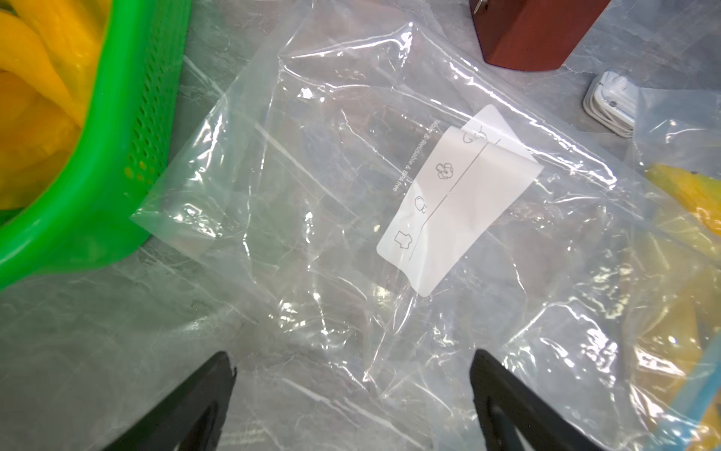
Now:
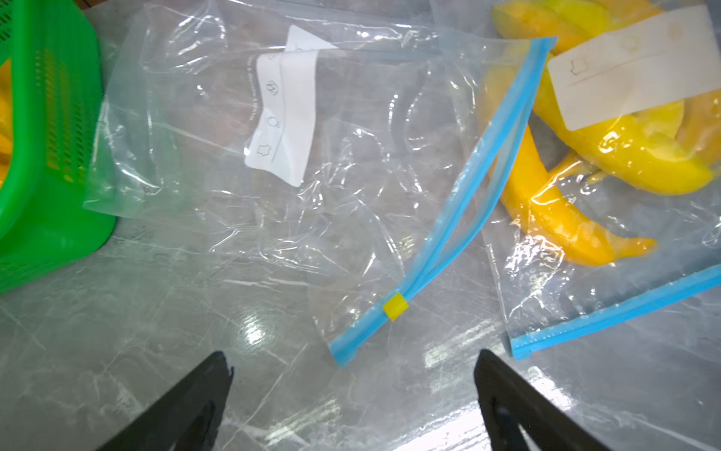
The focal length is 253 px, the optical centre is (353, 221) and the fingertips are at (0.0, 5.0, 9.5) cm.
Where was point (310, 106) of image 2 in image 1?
[486, 220]
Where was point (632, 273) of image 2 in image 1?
out of view
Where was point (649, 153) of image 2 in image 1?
out of view
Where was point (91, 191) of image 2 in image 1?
[151, 200]
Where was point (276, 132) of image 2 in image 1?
[420, 219]
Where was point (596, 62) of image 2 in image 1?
out of view
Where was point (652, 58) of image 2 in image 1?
out of view
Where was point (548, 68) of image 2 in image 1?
out of view
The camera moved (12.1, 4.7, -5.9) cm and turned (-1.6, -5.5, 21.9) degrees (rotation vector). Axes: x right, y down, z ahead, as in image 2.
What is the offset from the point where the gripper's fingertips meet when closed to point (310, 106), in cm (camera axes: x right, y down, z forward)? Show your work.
Same point in image 1: (486, 220)
Lens distortion: small
Without the rotation = (486, 220) rotated by (1.6, 5.5, -21.9) degrees = (506, 156)
Disparity in x = 506 - 310 = 196 px
Pixels from centre = 506 - 353 = 153 px
Depth = (focal length · move right - pixels from centre · move ahead) / disparity = (253 · 12.1 - 153 · (-5.9)) / 196 = (3061.3 - (-902.7)) / 196 = 3964 / 196 = 20.2 cm
Right of the camera ≈ -3.4 cm
Down from the camera ≈ -8.6 cm
Offset = (right, down, depth) - fingertips = (-3.4, -8.6, 20.2) - (0.0, 5.0, 9.5) = (-3.4, -13.6, 10.7) cm
Between the fingers? no
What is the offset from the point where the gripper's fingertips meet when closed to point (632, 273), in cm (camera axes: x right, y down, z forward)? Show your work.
Same point in image 1: out of view, so can't triangulate
Depth by eye ≈ 19.5 cm
Right of the camera ≈ 21.6 cm
Down from the camera ≈ 3.8 cm
Offset = (right, down, depth) - fingertips = (21.6, 3.8, 19.5) - (0.0, 5.0, 9.5) = (21.6, -1.2, 10.0) cm
Between the fingers? no
